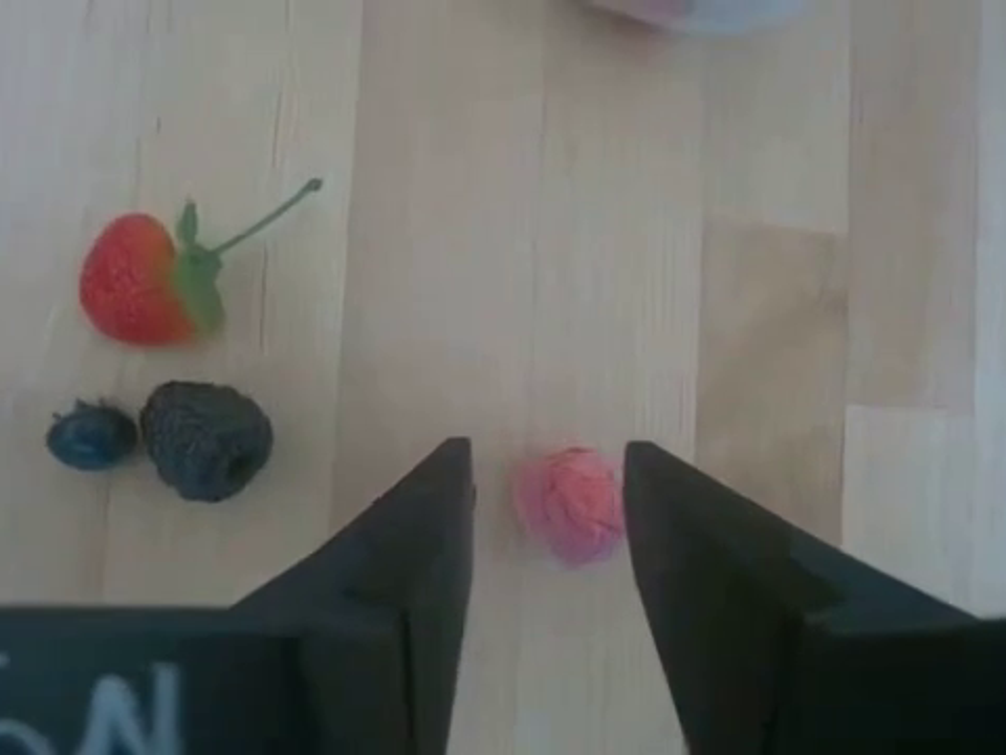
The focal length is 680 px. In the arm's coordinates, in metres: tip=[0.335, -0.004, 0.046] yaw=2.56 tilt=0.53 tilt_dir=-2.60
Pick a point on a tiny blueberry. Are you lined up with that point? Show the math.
Tiny blueberry: at (91, 437)
Going straight down, the gripper lands at: (462, 480)
Gap right in the picture ~ -0.079 m
Gap up in the picture ~ 0.009 m
Picture right, in the arm's axes = (cos(yaw), sin(yaw)) = (cos(2.56), sin(2.56)) = (-0.836, 0.549)
Picture up, in the arm's axes = (-sin(yaw), cos(yaw)) = (-0.549, -0.836)
Move = gap right * picture right + gap up * picture up = -0.079 * (-0.836, 0.549) + 0.009 * (-0.549, -0.836) = (0.061, -0.051) m
Target = tip + move = (0.335, -0.004) + (0.061, -0.051) = (0.396, -0.055) m
Distance to move = sqrt(0.061**2 + (-0.051)**2) = 0.080 m
Lined up (within 0.02 m)? 0.080 >= 0.02, so no
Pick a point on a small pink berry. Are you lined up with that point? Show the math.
Small pink berry: at (569, 506)
Going straight down, the gripper lands at: (462, 480)
Gap right in the picture ~ 0.022 m
Gap up in the picture ~ -0.006 m
Picture right, in the arm's axes = (cos(yaw), sin(yaw)) = (cos(2.56), sin(2.56)) = (-0.836, 0.549)
Picture up, in the arm's axes = (-sin(yaw), cos(yaw)) = (-0.549, -0.836)
Move = gap right * picture right + gap up * picture up = 0.022 * (-0.836, 0.549) + (-0.006) * (-0.549, -0.836) = (-0.015, 0.017) m
Target = tip + move = (0.335, -0.004) + (-0.015, 0.017) = (0.320, 0.013) m
Distance to move = sqrt((-0.015)**2 + 0.017**2) = 0.023 m
Lined up (within 0.02 m)? 0.023 >= 0.02, so no
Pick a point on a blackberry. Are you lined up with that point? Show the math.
Blackberry: at (204, 437)
Going straight down, the gripper lands at: (462, 480)
Gap right in the picture ~ -0.057 m
Gap up in the picture ~ 0.010 m
Picture right, in the arm's axes = (cos(yaw), sin(yaw)) = (cos(2.56), sin(2.56)) = (-0.836, 0.549)
Picture up, in the arm's axes = (-sin(yaw), cos(yaw)) = (-0.549, -0.836)
Move = gap right * picture right + gap up * picture up = -0.057 * (-0.836, 0.549) + 0.010 * (-0.549, -0.836) = (0.042, -0.040) m
Target = tip + move = (0.335, -0.004) + (0.042, -0.040) = (0.377, -0.044) m
Distance to move = sqrt(0.042**2 + (-0.040)**2) = 0.058 m
Lined up (within 0.02 m)? 0.058 >= 0.02, so no
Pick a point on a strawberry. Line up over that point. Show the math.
Strawberry: at (141, 282)
Going straight down, the gripper lands at: (462, 480)
Gap right in the picture ~ -0.070 m
Gap up in the picture ~ 0.040 m
Picture right, in the arm's axes = (cos(yaw), sin(yaw)) = (cos(2.56), sin(2.56)) = (-0.836, 0.549)
Picture up, in the arm's axes = (-sin(yaw), cos(yaw)) = (-0.549, -0.836)
Move = gap right * picture right + gap up * picture up = -0.070 * (-0.836, 0.549) + 0.040 * (-0.549, -0.836) = (0.037, -0.072) m
Target = tip + move = (0.335, -0.004) + (0.037, -0.072) = (0.372, -0.076) m
Distance to move = sqrt(0.037**2 + (-0.072)**2) = 0.081 m
Lined up before the move (within 0.02 m)? 0.081 >= 0.02, so no
